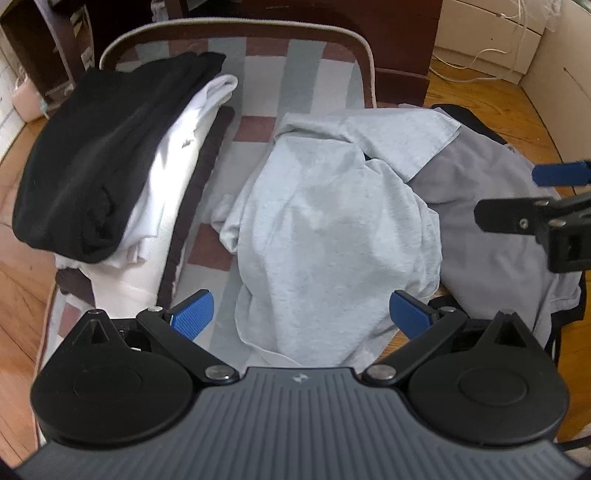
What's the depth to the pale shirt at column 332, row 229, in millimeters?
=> Approximately 298 millimeters.
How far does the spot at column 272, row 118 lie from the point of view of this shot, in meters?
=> The camera is 0.531 meters from the spot at column 272, row 118.
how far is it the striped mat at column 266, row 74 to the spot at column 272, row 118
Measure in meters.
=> About 0.097 meters.
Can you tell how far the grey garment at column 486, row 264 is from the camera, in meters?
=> Approximately 0.318 meters.
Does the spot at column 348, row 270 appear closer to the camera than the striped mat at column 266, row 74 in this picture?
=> Yes
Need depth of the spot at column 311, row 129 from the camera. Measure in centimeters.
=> 42.8 centimeters or so.
